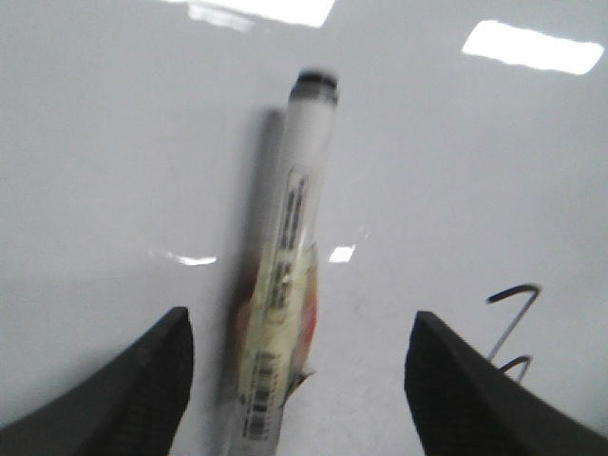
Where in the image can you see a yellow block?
This photo doesn't show any yellow block.

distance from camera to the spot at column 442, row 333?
The distance between the lens and the spot at column 442, row 333 is 100 mm.

